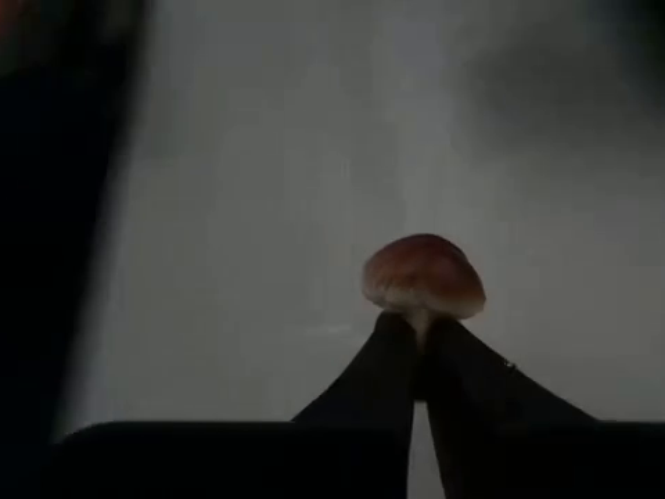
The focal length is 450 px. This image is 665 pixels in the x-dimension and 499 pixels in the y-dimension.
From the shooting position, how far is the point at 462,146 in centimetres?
16.8

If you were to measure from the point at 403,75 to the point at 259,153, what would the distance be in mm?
71

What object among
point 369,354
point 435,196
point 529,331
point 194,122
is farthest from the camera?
point 194,122

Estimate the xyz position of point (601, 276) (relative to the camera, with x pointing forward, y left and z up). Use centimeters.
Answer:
(13.8, -8.8, -0.9)

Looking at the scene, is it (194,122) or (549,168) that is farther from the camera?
(194,122)

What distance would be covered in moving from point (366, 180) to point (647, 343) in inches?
4.39

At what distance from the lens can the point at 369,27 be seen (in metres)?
0.206

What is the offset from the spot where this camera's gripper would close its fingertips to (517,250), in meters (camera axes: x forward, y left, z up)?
(0.042, -0.043, 0.019)

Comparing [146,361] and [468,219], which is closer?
[468,219]

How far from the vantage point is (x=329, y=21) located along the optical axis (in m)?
0.215

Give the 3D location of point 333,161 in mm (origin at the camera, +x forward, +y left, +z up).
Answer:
(186, -1, 36)

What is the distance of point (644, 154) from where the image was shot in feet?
0.481

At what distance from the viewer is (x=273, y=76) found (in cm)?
21.1

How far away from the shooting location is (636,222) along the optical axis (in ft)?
0.461

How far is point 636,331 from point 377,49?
0.152m

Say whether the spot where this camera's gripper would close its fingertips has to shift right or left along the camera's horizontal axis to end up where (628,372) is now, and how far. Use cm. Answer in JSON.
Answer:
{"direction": "right", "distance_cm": 6.9}

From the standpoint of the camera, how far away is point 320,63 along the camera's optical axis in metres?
0.205

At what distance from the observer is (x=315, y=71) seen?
0.204 m

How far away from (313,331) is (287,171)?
0.228 feet

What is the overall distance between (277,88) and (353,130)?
1.85 inches

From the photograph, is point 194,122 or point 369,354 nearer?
point 369,354

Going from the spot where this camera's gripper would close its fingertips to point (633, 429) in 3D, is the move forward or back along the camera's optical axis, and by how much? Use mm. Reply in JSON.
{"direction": "back", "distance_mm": 75}

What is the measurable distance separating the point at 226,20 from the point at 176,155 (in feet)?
0.265

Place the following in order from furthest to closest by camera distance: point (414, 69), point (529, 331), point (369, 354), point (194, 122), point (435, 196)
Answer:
point (194, 122) → point (414, 69) → point (435, 196) → point (529, 331) → point (369, 354)

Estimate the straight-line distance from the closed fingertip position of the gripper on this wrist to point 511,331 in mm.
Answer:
52

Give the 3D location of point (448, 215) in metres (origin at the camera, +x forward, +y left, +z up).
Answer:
(0.161, -0.043, 0.012)

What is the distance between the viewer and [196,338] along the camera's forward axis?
186mm
